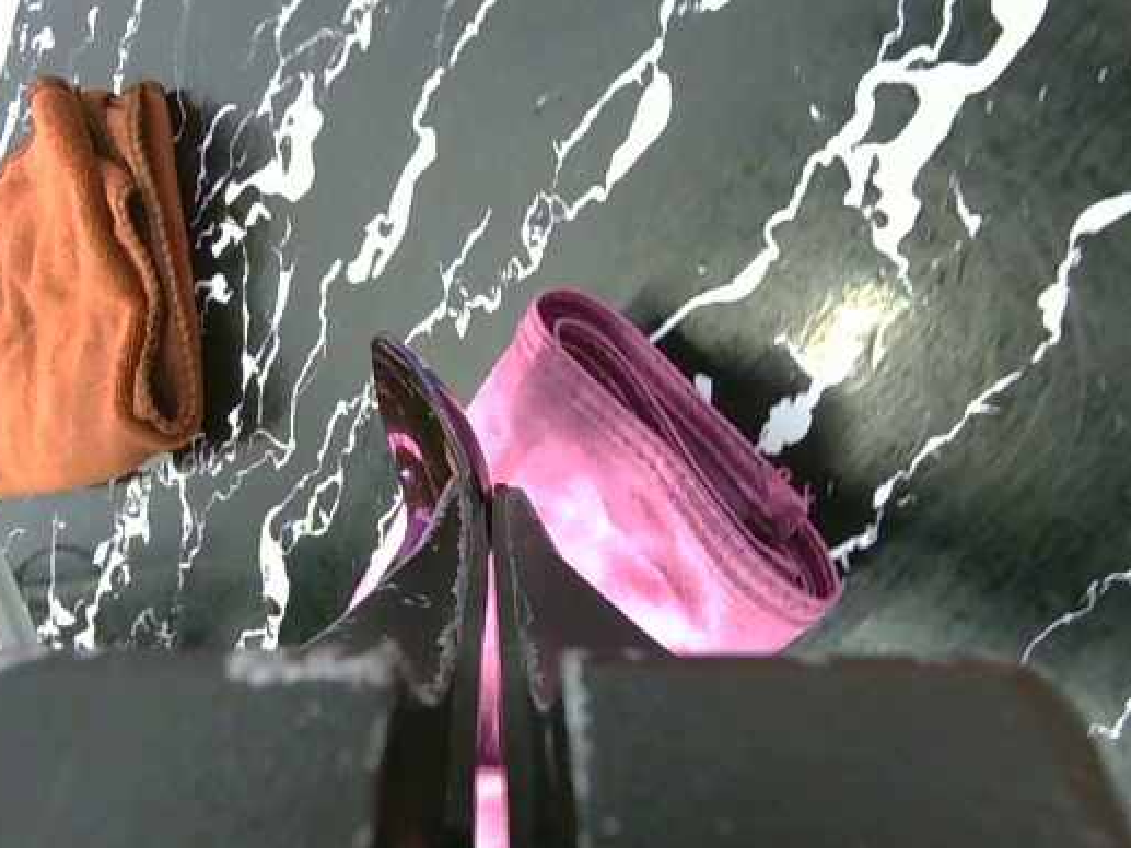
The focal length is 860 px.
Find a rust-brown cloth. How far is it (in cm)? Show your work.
Pixel: (71, 258)
Endpoints: (39, 79), (92, 485)
Apparent size = √((92 - 39)² + (485 - 79)²) = 409 px
True size ≈ 15.4 cm
Distance from the camera = focal length × true size / apparent size = 860 × 15.4 / 409 = 32.4 cm
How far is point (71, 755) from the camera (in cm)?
3.1
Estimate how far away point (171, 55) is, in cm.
32.7
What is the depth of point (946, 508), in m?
0.16
